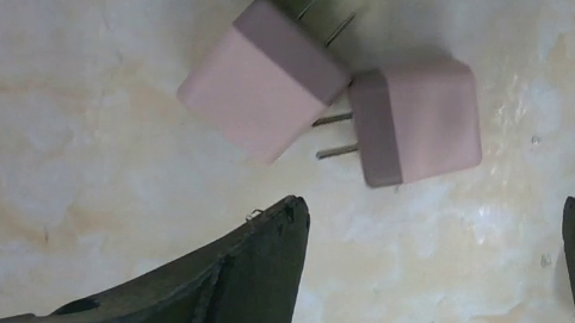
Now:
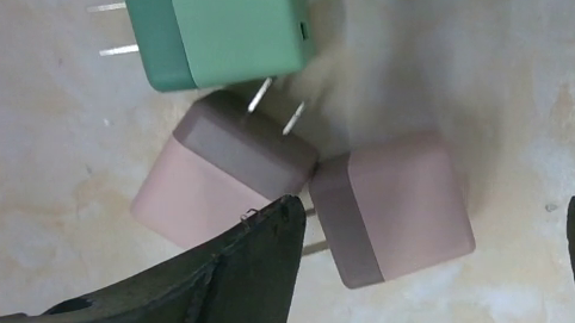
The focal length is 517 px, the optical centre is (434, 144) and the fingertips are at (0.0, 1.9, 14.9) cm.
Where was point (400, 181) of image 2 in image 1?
[431, 97]
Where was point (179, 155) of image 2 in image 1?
[237, 46]
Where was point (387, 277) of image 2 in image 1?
[406, 180]
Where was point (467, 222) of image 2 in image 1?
[478, 141]
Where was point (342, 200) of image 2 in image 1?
[379, 110]
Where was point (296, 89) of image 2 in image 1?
[336, 6]
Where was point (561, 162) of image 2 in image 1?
[550, 100]
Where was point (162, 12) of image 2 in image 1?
out of view
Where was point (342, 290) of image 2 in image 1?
[358, 192]
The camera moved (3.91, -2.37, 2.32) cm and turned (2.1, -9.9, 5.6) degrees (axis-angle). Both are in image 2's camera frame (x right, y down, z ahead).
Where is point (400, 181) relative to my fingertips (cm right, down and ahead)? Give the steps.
In image 1: (431, 97)
Lens distortion: small
Without the rotation = (431, 97) rotated by (-2.1, 9.9, -5.6) degrees = (517, 112)
Shift in x = 517 - 400 = 117 px
Pixels from centre = 517 - 434 = 83 px
Depth = (focal length · move right - pixels from centre · move ahead) / shift = (517 · 3.91 - 83 · 2.32) / 117 = (2021.47 - 192.56) / 117 = 1828.91 / 117 = 15.6 cm
Right of the camera = (x - centre x) · depth / focal length = (400 - 434) · 15.6 / 517 = -1.0 cm
Down from the camera = (y - centre y) · depth / focal length = (181 - 144) · 15.6 / 517 = 1.1 cm
From the fingertips = (right, down, depth) - fingertips = (-1.0, 1.1, 15.6) - (0.0, 1.9, 14.9) = (-1.0, -0.8, 0.7) cm
Between the fingers? maybe
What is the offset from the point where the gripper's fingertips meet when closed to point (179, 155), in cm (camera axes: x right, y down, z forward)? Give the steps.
In image 1: (237, 46)
Lens distortion: small
Without the rotation = (237, 46) rotated by (-2.1, 9.9, -5.6) degrees = (327, 84)
Shift in x = 327 - 179 = 148 px
Pixels from centre = 327 - 434 = -107 px
Depth = (focal length · move right - pixels from centre · move ahead) / shift = (517 · 3.91 - (-107) · 2.32) / 148 = (2021.47 - (-248.24)) / 148 = 2269.71 / 148 = 15.3 cm
Right of the camera = (x - centre x) · depth / focal length = (179 - 434) · 15.3 / 517 = -7.5 cm
Down from the camera = (y - centre y) · depth / focal length = (155 - 144) · 15.3 / 517 = 0.3 cm
From the fingertips = (right, down, depth) - fingertips = (-7.5, 0.3, 15.3) - (0.0, 1.9, 14.9) = (-7.5, -1.6, 0.4) cm
Between the fingers? no
